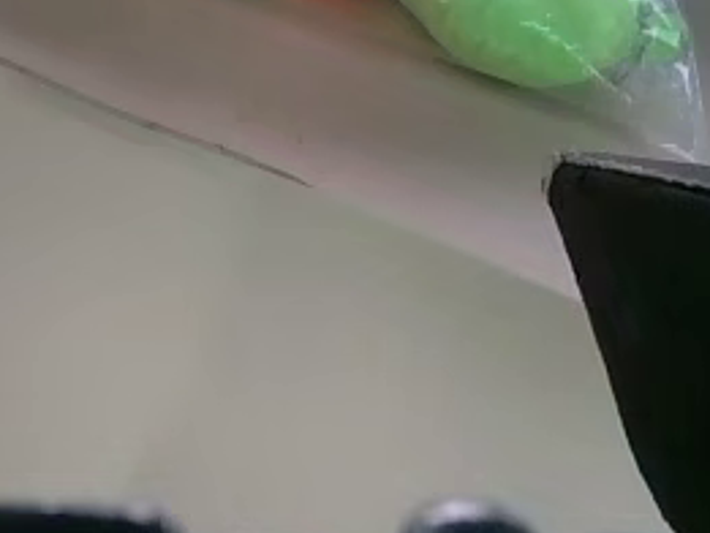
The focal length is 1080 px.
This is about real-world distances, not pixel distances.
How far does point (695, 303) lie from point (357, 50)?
227mm

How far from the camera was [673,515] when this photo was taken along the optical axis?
9.1 cm

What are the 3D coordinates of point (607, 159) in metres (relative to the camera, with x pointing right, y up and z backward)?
(0.022, 0.010, -0.102)

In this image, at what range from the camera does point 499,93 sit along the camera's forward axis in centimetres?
31.5

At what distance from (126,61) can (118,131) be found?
2.7 cm

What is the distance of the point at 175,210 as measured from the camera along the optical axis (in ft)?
0.77

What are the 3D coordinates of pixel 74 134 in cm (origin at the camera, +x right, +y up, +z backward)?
(-6.4, 3.0, -23.9)

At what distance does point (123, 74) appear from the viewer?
259mm

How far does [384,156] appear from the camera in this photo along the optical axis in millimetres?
277

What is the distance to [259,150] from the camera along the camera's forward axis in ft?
0.85

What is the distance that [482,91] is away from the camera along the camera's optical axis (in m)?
0.31

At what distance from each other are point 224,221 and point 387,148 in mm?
59

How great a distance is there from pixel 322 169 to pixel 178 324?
2.68 inches

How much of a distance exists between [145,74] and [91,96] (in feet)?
0.06

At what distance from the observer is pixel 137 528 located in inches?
2.00

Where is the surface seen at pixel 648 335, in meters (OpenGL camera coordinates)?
(0.023, -0.005, -0.093)

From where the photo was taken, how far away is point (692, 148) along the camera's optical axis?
33.2 centimetres

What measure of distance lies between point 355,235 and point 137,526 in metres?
0.20
